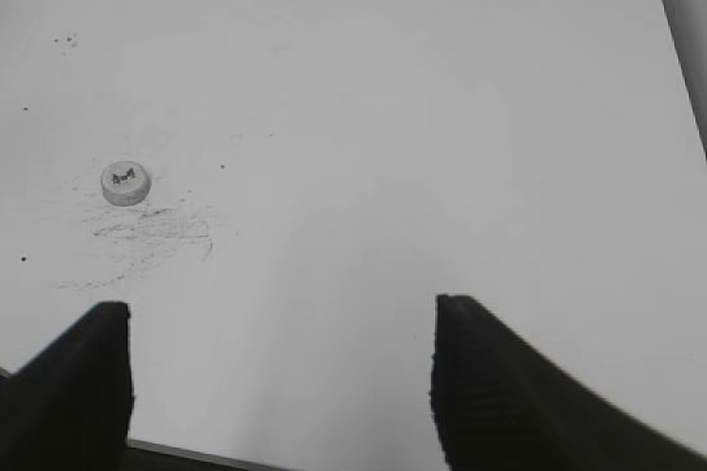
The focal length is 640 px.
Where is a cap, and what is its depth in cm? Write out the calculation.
Location: (125, 181)
Edges: (100, 183), (150, 183)
Size in pixels = 150 - 100 = 50 px
Physical size: about 3.1 cm
Depth = focal length * physical size / size in pixels = 640 * 3.1 / 50 = 39.7 cm
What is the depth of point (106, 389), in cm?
10.2
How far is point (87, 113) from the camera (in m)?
0.464
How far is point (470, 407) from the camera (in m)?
0.101
